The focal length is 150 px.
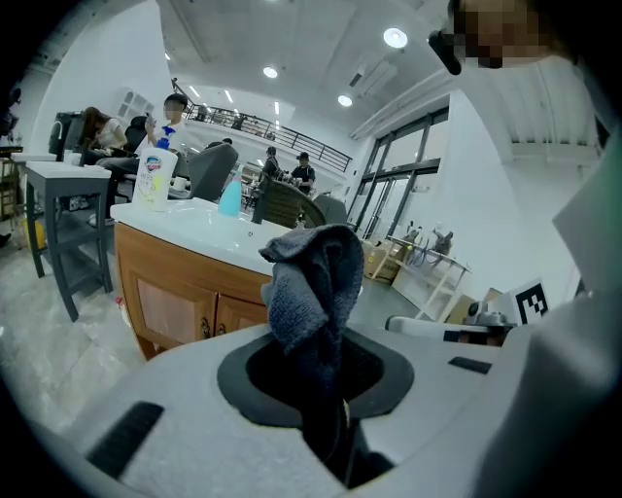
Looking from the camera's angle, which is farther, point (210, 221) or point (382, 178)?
point (382, 178)

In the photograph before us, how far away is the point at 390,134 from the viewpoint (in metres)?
4.08

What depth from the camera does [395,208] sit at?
11.201 feet

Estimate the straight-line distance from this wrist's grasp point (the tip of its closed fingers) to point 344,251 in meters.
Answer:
0.05

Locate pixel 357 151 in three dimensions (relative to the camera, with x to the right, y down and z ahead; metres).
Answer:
(1.974, -4.089, 5.493)

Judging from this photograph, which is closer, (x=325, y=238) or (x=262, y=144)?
(x=325, y=238)

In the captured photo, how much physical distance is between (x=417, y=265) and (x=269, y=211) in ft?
6.58

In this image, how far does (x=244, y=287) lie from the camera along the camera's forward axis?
0.890ft

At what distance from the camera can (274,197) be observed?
32.12 inches

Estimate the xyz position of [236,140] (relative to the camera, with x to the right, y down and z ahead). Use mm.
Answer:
(-2917, -4164, 4655)

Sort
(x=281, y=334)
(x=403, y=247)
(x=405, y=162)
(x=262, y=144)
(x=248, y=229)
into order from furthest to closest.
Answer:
(x=262, y=144) > (x=405, y=162) > (x=403, y=247) > (x=248, y=229) > (x=281, y=334)

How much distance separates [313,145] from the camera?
532.4 cm

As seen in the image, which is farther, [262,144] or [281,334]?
[262,144]

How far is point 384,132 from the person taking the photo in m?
4.24

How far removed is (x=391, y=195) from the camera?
366.6cm

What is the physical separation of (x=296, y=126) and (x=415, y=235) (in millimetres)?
6046

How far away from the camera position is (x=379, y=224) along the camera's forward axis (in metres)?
3.82

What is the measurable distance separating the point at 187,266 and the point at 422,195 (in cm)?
387.3

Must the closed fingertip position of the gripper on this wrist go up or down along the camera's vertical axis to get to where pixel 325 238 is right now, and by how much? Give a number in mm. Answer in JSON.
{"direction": "up", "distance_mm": 58}

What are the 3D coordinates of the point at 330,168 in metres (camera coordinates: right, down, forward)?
(0.829, -3.253, 5.678)

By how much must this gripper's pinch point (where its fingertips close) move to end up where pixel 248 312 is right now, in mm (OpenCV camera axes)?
(-145, 92, 181)

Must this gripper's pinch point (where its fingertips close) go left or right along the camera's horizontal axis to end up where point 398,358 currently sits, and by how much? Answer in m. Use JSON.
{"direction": "right", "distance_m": 0.033}

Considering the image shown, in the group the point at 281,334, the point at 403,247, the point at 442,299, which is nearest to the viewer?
the point at 281,334

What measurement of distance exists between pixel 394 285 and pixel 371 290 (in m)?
0.75

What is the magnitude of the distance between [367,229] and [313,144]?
416.6 centimetres

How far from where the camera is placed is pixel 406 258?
1.97 meters

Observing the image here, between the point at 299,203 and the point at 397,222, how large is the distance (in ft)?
10.73
